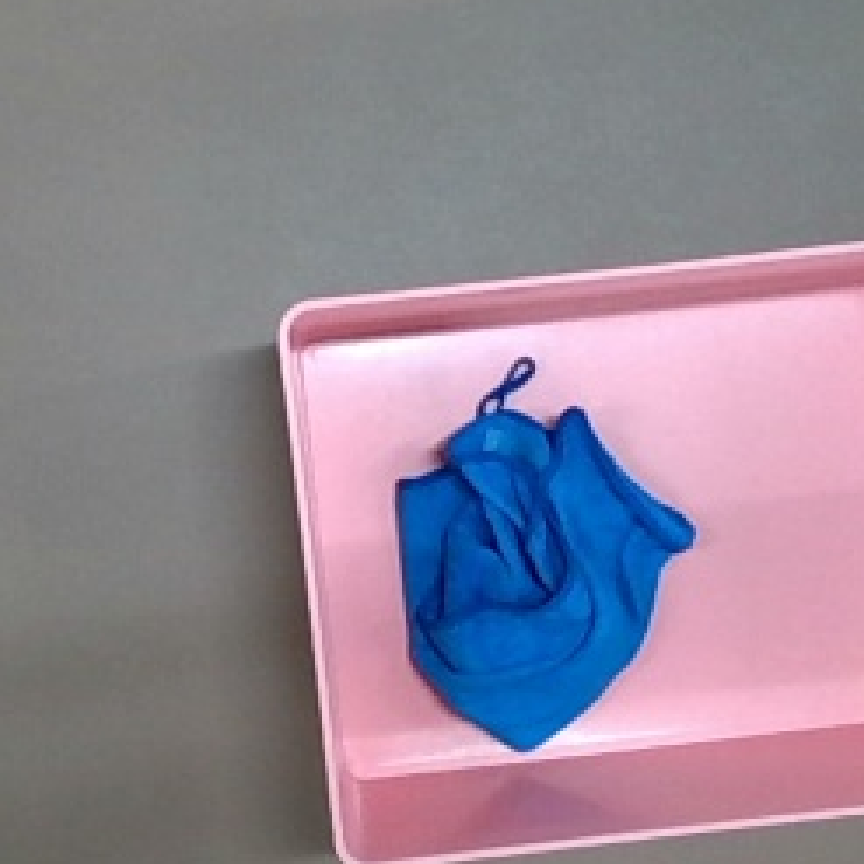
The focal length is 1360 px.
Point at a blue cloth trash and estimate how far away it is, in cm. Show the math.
Location: (533, 547)
Endpoints: (421, 666), (619, 468)
Span in pixels = sqrt((619 - 421)**2 + (666 - 468)**2) = 280 px
Real span ~ 13.1 cm
Depth = focal length * real span / span in pixels = 1360 * 13.1 / 280 = 63.6 cm
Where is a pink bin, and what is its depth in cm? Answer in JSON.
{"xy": [844, 407], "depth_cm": 64.9}
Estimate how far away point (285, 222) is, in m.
0.642
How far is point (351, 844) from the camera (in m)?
0.572
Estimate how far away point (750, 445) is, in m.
0.650
